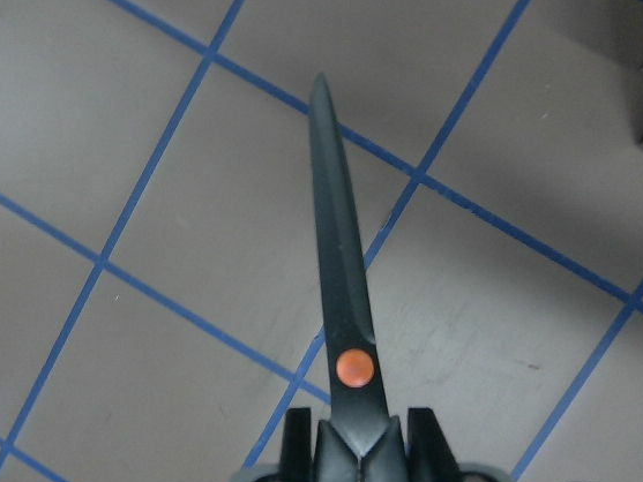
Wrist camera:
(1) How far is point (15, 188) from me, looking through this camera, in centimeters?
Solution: 56.8 cm, roughly.
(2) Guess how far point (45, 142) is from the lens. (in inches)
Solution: It's roughly 22.1 in from the lens.
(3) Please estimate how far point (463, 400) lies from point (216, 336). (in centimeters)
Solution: Best guess: 26.0 cm.
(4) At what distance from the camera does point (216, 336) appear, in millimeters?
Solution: Looks like 553 mm.
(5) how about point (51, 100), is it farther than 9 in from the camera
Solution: Yes.
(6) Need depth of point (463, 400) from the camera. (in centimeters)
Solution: Around 53.6 cm.
